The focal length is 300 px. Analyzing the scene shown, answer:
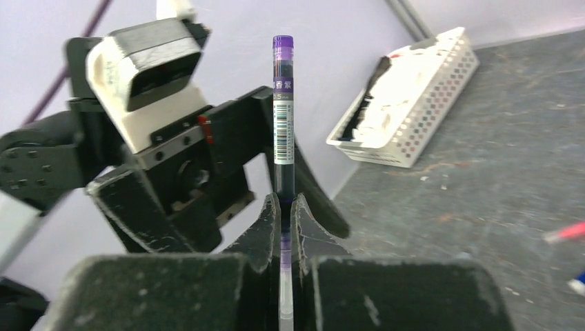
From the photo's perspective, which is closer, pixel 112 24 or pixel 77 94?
pixel 77 94

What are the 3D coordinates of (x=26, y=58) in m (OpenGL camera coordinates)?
(-0.451, 0.184, -0.505)

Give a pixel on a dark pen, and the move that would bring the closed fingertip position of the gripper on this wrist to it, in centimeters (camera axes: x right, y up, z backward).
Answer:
[283, 118], offset (-0.2, 3.7, 2.2)

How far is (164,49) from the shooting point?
14.7 centimetres

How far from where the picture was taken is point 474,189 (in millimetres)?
426

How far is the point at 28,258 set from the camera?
55.0 cm

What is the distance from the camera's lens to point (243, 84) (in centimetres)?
63.9

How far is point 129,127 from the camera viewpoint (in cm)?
17.2

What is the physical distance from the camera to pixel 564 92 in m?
0.415

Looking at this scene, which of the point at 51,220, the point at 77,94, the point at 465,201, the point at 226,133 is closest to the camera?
the point at 226,133

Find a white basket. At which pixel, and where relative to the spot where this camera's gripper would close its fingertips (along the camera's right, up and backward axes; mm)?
(421, 118), offset (240, 105, -392)

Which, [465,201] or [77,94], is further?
[465,201]

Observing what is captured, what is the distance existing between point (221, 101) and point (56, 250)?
43.2 cm

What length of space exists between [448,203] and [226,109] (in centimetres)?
38.0

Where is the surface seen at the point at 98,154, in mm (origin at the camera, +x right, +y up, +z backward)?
(-161, 10, -247)

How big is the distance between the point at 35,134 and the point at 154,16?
16.64 inches

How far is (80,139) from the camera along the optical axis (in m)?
0.236

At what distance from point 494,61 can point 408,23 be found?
0.237 metres

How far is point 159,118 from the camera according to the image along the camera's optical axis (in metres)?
0.183
